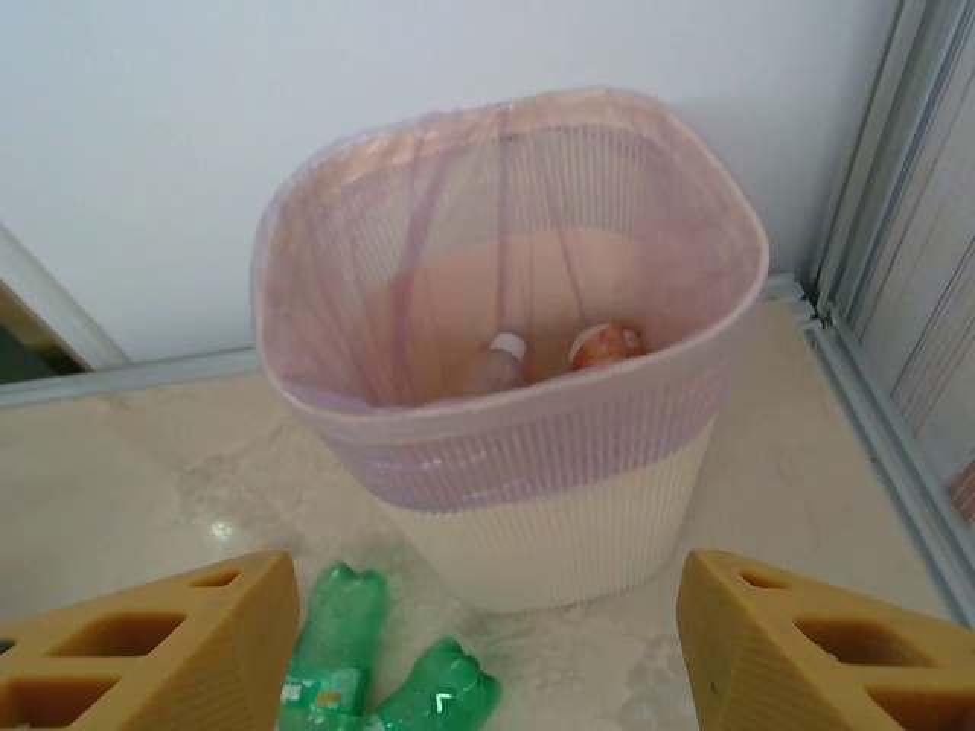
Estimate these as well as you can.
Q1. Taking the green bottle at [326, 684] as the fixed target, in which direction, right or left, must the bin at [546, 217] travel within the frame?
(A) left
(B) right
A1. A

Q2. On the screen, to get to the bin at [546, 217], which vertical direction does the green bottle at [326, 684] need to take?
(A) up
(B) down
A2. A

